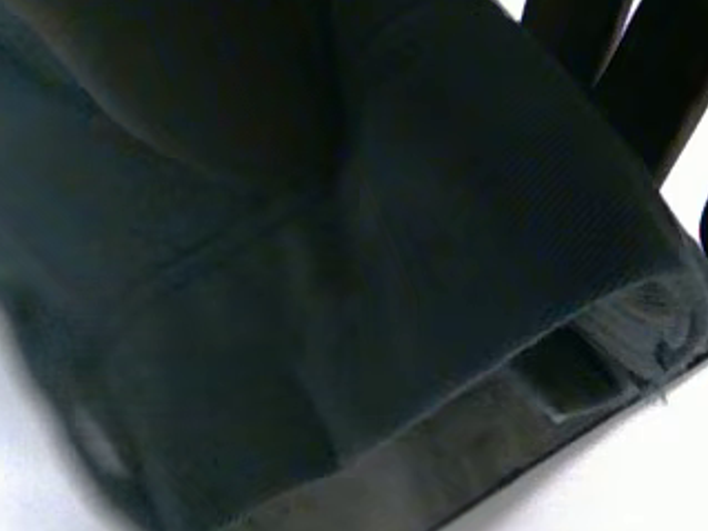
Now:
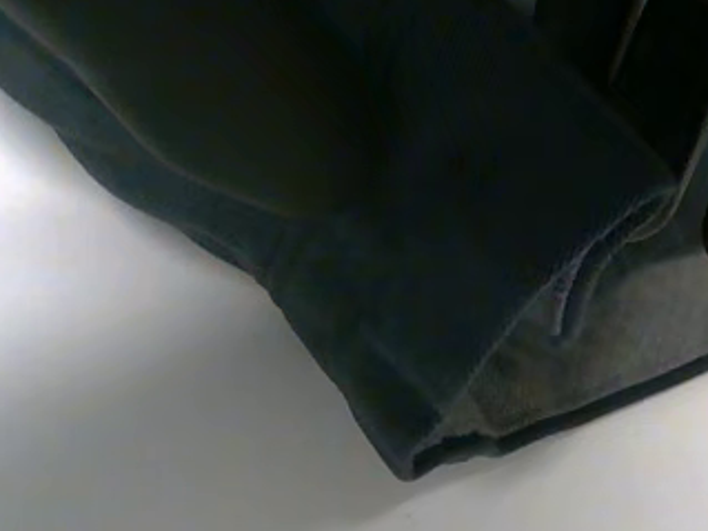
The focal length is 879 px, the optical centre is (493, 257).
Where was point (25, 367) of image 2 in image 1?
out of view
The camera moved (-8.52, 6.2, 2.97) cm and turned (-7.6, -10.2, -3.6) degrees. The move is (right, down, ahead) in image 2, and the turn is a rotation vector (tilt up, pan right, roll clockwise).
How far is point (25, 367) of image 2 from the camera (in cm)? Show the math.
In image 1: out of view, so can't triangulate
Depth by eye: about 14.5 cm
